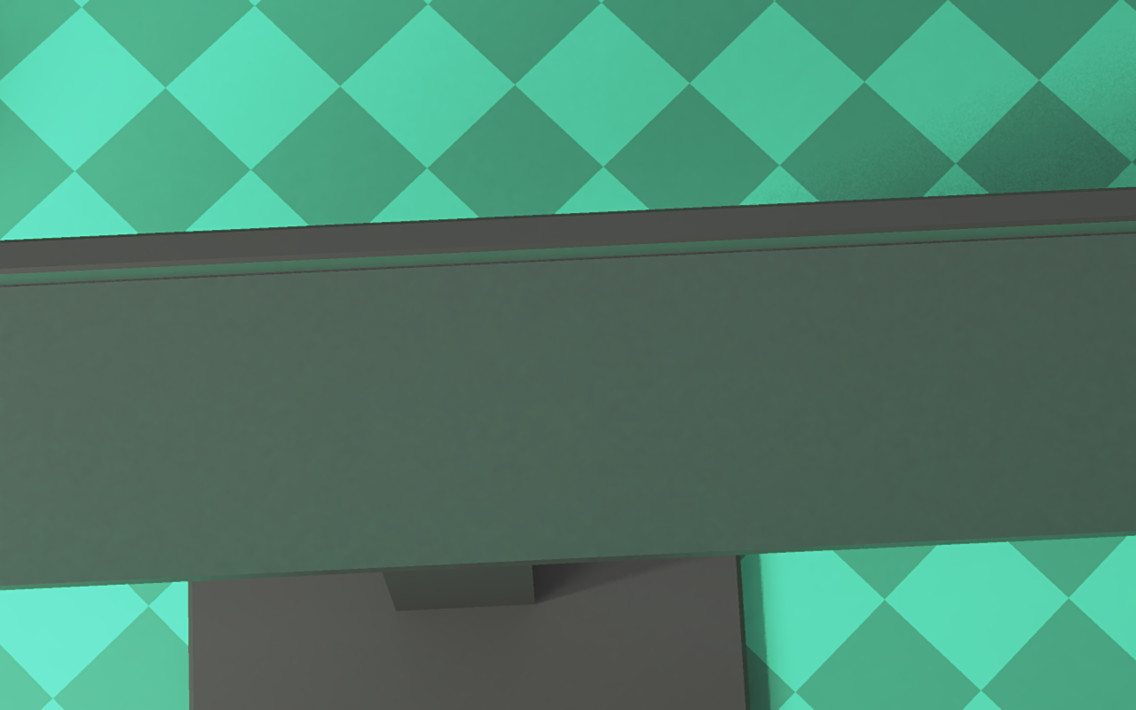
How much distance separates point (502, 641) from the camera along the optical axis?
1.088 meters

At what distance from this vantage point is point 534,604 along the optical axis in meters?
1.092

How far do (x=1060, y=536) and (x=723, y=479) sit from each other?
171mm

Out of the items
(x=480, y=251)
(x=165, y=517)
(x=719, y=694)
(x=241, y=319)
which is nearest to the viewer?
(x=480, y=251)

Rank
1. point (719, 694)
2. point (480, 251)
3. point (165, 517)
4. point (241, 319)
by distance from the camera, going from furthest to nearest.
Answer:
point (719, 694)
point (165, 517)
point (241, 319)
point (480, 251)

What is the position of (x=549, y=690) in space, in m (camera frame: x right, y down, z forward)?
(-0.007, 0.132, 1.083)

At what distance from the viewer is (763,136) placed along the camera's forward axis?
3.786ft

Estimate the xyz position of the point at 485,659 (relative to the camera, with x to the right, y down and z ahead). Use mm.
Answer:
(-32, 120, 1086)

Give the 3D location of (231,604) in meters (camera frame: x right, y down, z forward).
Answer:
(-0.133, 0.099, 1.092)

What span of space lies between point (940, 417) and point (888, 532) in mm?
162

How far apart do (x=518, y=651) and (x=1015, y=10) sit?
0.346m

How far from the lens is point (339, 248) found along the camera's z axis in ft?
2.006

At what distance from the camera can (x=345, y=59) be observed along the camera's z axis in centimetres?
116.4

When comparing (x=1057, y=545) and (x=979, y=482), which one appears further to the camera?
(x=1057, y=545)

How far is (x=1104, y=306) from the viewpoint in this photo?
67.8cm

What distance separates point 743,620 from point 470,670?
0.359 ft

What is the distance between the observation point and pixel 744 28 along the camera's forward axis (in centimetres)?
116.7

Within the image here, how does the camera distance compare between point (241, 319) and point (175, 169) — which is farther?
point (175, 169)

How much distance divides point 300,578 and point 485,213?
0.562 feet

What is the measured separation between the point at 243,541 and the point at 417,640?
0.201 metres

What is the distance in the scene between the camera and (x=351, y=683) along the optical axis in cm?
108.4

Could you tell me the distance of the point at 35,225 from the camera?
1144 millimetres

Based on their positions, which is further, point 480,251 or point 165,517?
point 165,517
